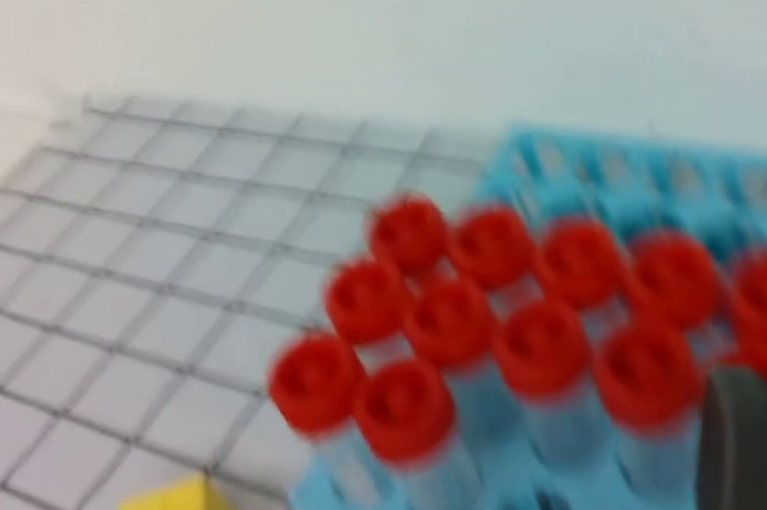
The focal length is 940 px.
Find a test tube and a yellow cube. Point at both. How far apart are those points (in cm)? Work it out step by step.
Test tube: pixel (318, 374), depth: about 29.9 cm
Yellow cube: pixel (190, 509), depth: about 36.1 cm
Gap in the image plane: about 8.7 cm
Depth gap = 36.1 - 29.9 = 6.2 cm
Straight-line distance = sqrt(gap in the image plane^2 + depth gap^2) = sqrt(8.7^2 + 6.2^2) = 10.7 cm
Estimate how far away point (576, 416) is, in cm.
28.8
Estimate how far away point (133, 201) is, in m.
0.56
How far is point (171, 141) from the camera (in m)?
0.60
